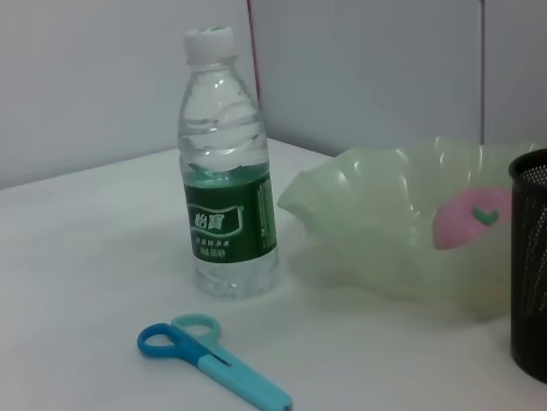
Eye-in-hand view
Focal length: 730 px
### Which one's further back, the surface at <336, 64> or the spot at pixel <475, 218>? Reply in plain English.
The surface at <336, 64> is further away.

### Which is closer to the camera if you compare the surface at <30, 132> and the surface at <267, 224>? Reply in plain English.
The surface at <267, 224> is the nearer one.

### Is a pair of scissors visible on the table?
Yes, it is.

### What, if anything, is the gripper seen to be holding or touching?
No gripper is visible in the photo, and nothing is seen being held or touched.

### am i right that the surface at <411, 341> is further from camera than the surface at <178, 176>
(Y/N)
N.

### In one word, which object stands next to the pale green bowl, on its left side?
Bottle

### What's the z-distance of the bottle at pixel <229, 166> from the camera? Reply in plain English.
It's about 18.2 inches away.

